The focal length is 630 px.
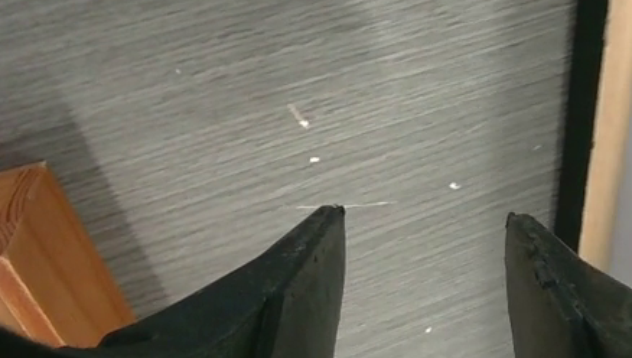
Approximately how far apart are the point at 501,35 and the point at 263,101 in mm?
84

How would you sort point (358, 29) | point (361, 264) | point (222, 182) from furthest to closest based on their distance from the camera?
point (361, 264), point (222, 182), point (358, 29)

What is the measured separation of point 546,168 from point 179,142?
0.14 meters

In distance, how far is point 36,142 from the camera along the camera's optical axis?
20.4 cm

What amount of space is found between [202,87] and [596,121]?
0.472ft

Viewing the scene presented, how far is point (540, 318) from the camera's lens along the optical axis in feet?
0.30

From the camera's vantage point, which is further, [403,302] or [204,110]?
[403,302]

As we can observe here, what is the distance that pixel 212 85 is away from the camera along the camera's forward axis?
203 millimetres

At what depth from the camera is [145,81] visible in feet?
0.65

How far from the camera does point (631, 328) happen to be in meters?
0.07

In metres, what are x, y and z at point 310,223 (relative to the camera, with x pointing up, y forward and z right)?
(-0.009, 0.134, 0.000)

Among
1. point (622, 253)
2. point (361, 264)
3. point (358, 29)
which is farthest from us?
point (622, 253)

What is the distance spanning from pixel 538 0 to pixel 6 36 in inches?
6.42

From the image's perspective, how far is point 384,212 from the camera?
0.24 meters

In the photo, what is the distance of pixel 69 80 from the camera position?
0.20m

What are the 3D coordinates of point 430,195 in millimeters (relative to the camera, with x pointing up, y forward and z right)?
(-6, 238, 45)

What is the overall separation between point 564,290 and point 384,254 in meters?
0.16

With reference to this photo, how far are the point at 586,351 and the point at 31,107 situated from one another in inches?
7.01

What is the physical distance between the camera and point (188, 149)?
0.21m

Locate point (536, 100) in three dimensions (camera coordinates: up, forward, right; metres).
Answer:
(0.029, 0.224, 0.083)

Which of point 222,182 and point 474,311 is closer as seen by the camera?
point 222,182

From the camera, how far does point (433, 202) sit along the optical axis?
0.24 meters

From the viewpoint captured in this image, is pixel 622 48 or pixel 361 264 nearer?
pixel 622 48
